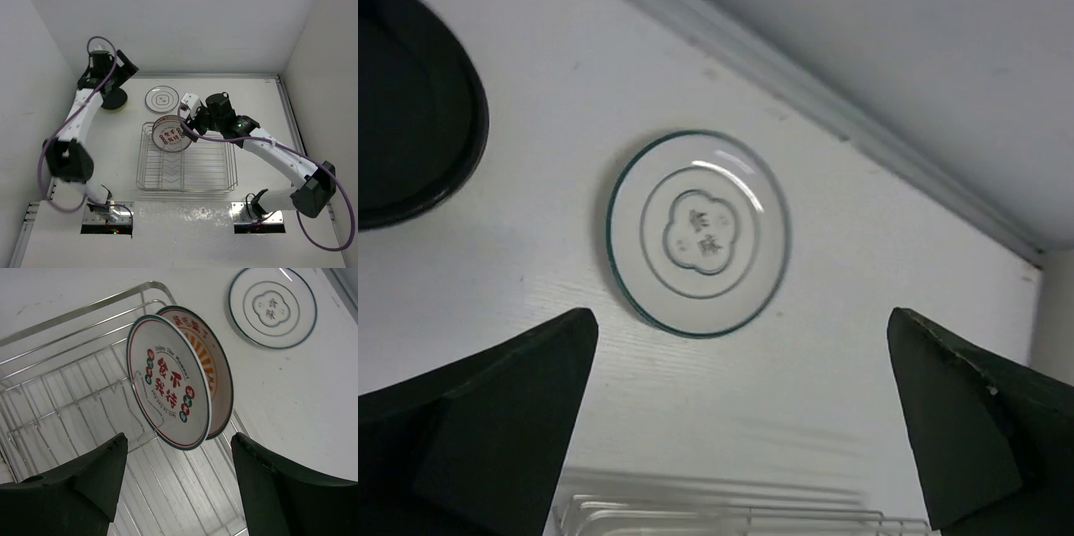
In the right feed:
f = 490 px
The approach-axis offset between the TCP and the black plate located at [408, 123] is 0.15 m.
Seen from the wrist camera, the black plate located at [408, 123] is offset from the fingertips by 0.19 m left.
